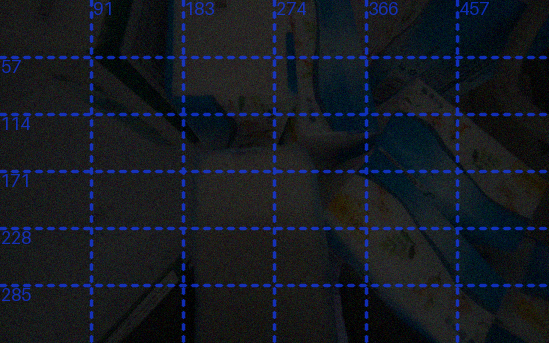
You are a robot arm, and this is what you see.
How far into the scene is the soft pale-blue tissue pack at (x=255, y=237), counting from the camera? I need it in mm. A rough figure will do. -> Roughly 74 mm.
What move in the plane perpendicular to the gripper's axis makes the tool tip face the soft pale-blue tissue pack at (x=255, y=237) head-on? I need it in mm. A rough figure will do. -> Left by 6 mm and up by 32 mm.
